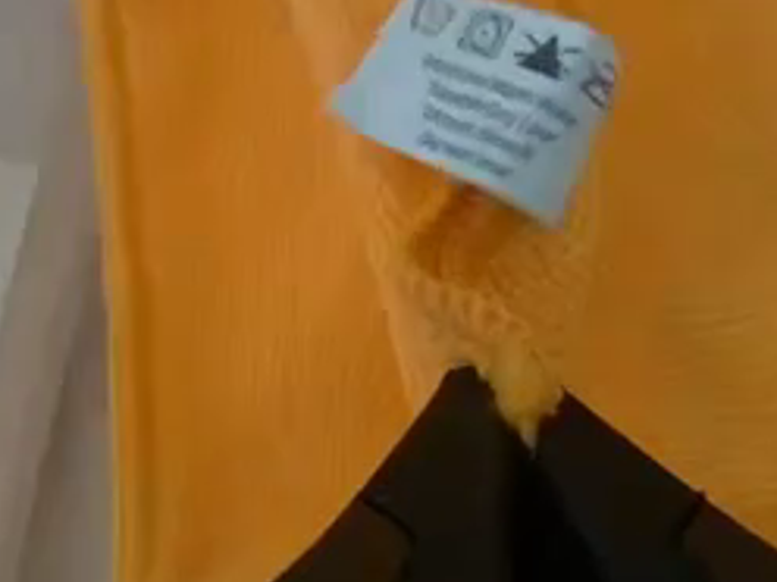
Is the white label small enough across to fit a 1 centimeter opening? (yes/no)
no
